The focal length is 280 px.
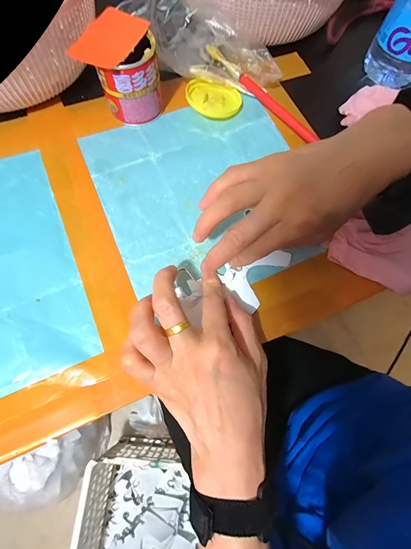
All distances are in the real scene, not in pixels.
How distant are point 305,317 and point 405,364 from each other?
4.124 ft

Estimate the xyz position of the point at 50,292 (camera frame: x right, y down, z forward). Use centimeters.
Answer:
(-14.4, 1.7, 25.8)

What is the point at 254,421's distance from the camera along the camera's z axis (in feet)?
0.67

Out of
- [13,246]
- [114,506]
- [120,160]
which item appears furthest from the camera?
[114,506]

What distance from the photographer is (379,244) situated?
0.28 m

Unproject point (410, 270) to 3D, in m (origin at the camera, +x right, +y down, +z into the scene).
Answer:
(0.201, -0.004, 0.273)

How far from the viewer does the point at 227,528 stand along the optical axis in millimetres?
188

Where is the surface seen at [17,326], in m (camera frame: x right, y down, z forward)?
(-0.166, 0.045, 0.245)

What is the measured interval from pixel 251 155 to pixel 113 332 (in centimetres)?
24.4

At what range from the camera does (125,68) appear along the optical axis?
0.27 metres

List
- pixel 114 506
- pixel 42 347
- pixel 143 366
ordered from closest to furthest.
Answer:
pixel 143 366
pixel 42 347
pixel 114 506

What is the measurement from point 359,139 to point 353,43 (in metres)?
0.29

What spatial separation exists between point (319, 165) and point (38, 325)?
0.27 metres

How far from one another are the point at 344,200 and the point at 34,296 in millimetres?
275

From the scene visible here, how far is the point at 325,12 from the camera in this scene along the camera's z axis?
0.34 meters

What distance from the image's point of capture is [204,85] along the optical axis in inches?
13.38

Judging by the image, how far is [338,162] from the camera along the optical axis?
0.678 ft

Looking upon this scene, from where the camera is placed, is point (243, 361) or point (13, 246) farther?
point (13, 246)

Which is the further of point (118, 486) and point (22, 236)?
point (118, 486)

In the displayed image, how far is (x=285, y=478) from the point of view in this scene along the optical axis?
33.4 cm

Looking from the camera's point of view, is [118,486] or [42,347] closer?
[42,347]

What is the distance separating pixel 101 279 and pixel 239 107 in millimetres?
260

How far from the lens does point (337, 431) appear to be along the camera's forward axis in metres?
0.34
